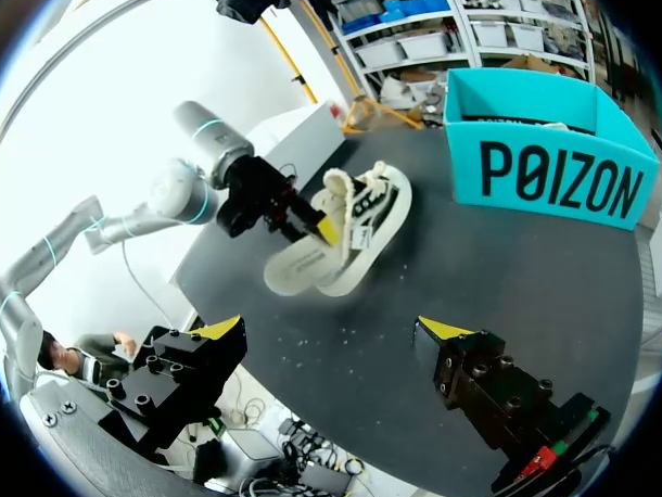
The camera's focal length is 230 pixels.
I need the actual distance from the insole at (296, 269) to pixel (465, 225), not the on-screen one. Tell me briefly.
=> My estimate is 266 millimetres.
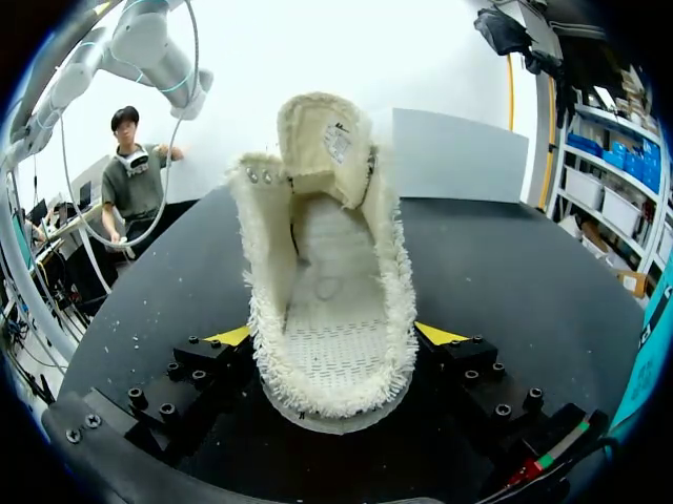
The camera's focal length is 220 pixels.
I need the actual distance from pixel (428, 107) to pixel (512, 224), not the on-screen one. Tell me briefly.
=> My estimate is 1402 millimetres.
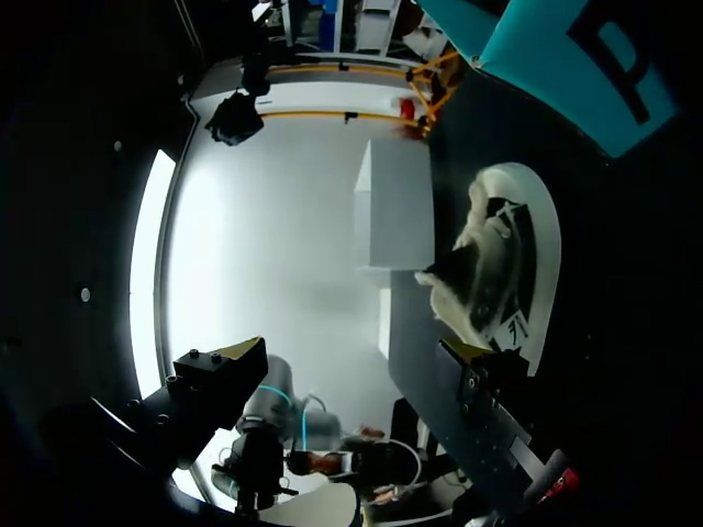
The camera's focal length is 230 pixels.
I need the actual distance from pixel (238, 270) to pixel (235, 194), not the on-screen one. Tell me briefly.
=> My estimate is 631 millimetres.
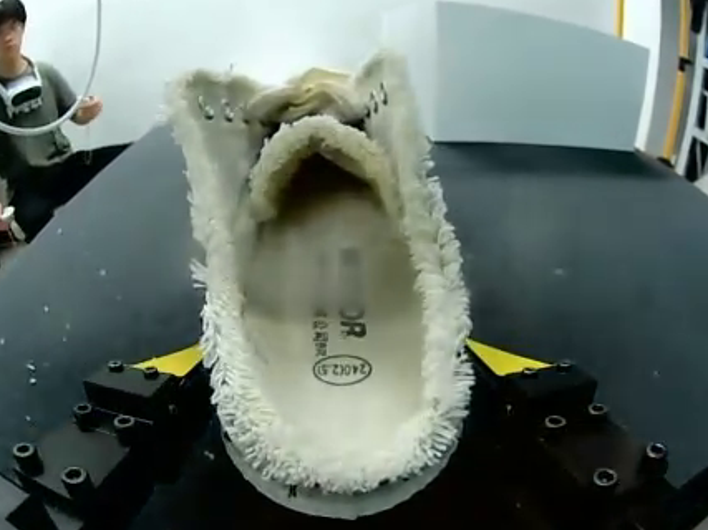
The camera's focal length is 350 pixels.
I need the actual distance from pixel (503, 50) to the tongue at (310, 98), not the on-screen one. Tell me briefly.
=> My estimate is 224 millimetres.
